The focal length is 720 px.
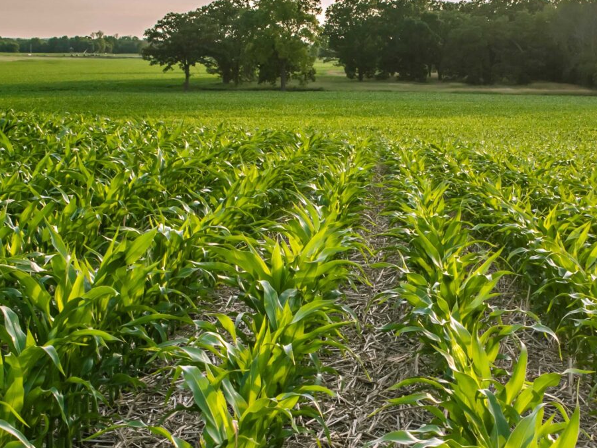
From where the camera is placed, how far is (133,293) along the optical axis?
3847 mm

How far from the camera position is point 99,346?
346 cm

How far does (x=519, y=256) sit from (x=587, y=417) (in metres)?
2.35

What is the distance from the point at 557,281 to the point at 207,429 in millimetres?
2733

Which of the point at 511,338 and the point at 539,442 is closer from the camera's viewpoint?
the point at 539,442

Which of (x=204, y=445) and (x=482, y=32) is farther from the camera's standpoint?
(x=482, y=32)

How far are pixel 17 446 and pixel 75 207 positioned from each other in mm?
3664

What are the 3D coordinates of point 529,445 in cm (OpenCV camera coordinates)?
(73, 70, 214)

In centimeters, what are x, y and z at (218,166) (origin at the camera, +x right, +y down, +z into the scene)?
(-94, -68, 919)

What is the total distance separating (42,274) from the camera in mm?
3959

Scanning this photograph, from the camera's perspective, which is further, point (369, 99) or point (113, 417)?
point (369, 99)

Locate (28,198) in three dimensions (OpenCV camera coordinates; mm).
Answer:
(-2449, -206, 7230)

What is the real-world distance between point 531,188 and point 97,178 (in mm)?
5113

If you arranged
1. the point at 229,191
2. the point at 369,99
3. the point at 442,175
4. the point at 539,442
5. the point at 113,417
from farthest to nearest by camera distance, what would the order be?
1. the point at 369,99
2. the point at 442,175
3. the point at 229,191
4. the point at 113,417
5. the point at 539,442

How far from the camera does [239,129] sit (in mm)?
16250

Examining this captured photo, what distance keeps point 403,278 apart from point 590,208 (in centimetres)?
187

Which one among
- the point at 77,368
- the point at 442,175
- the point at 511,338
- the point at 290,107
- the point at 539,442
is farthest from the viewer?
the point at 290,107

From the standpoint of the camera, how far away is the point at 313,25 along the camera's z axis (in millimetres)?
69634

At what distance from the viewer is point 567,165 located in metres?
11.6

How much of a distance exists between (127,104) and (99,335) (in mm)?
38254

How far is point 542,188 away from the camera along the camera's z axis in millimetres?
8316

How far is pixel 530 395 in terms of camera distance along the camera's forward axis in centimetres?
258

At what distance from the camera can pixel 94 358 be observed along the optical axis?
3.61 meters
